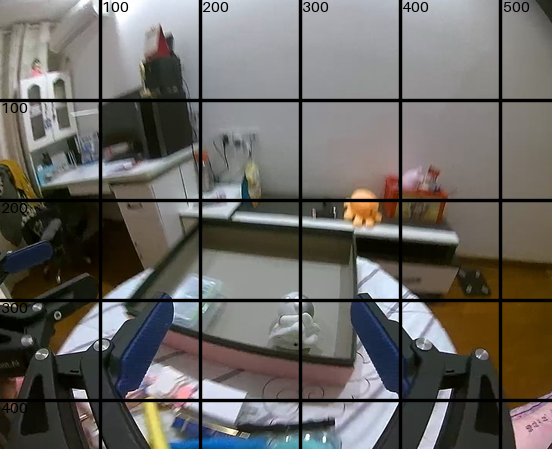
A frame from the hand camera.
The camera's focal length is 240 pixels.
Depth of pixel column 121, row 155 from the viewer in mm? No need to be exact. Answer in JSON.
{"answer_mm": 1394}

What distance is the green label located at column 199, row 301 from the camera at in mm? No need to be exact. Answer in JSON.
{"answer_mm": 287}

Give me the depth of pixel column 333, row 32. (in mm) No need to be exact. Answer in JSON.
{"answer_mm": 906}

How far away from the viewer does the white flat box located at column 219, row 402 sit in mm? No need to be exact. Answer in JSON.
{"answer_mm": 184}

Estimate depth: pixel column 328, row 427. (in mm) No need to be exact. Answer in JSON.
{"answer_mm": 153}

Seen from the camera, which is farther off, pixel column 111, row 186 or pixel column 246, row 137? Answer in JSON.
{"answer": "pixel column 246, row 137"}

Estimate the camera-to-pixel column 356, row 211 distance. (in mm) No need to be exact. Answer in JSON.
{"answer_mm": 1083}

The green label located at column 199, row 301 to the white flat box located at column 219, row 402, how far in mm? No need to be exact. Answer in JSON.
{"answer_mm": 136}

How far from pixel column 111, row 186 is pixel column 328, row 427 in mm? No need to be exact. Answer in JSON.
{"answer_mm": 1335}

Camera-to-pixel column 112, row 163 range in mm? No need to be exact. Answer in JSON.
{"answer_mm": 1318}

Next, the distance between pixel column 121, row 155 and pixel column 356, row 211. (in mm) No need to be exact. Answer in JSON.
{"answer_mm": 1565}

